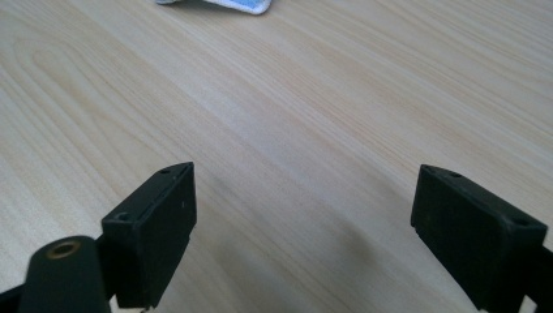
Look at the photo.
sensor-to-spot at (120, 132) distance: 0.13 m
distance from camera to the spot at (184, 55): 0.16 m
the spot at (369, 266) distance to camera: 0.12 m
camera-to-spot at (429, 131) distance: 0.15 m
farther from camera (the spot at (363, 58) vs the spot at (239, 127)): the spot at (363, 58)
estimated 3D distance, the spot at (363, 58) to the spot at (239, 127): 0.09 m
